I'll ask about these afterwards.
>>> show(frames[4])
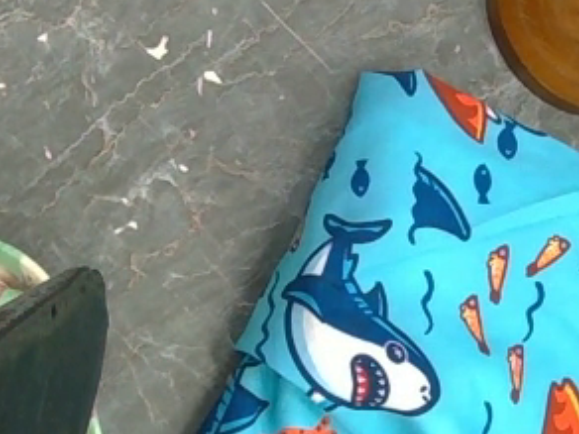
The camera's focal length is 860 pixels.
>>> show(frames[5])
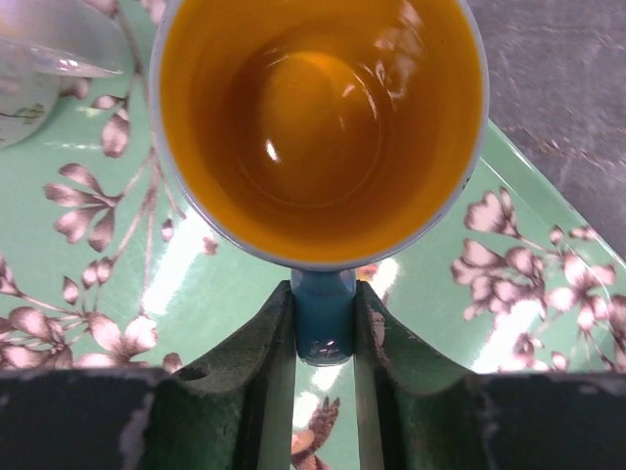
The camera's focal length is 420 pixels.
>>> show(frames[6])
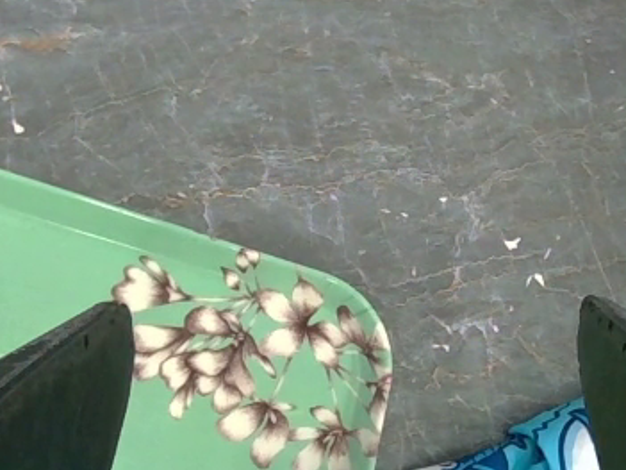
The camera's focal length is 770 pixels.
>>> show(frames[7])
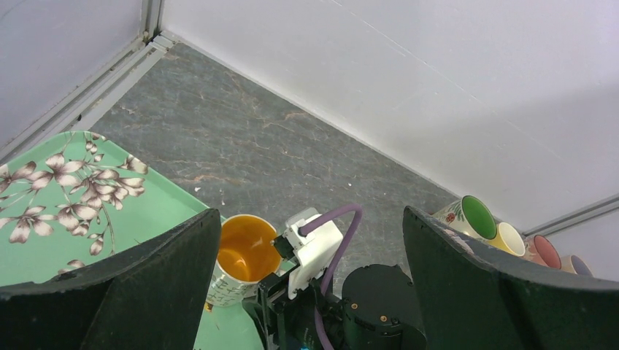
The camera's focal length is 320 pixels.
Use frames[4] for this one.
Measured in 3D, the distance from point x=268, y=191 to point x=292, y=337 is 7.5 cm.
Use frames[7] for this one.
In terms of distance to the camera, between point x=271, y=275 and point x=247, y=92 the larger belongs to point x=247, y=92.
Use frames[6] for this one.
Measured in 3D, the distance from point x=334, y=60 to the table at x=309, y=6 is 3.8 cm.
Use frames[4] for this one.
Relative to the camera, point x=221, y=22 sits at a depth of 37.5 cm.
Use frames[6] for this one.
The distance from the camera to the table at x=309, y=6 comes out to 45.3 cm.
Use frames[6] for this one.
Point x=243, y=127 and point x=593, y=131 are 22.1 cm apart.
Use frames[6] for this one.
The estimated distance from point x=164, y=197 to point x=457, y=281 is 16.0 cm.
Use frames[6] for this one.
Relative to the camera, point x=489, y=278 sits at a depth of 41.9 cm.
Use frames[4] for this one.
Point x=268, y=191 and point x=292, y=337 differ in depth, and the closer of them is point x=292, y=337.
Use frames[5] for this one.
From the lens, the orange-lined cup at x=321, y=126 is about 13.1 cm away.
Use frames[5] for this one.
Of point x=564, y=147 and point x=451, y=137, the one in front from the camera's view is point x=451, y=137.
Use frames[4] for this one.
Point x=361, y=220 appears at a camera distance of 33.5 cm.
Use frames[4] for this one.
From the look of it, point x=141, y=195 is 35.4 cm from the camera.
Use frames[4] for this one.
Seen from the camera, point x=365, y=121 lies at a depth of 35.8 cm.
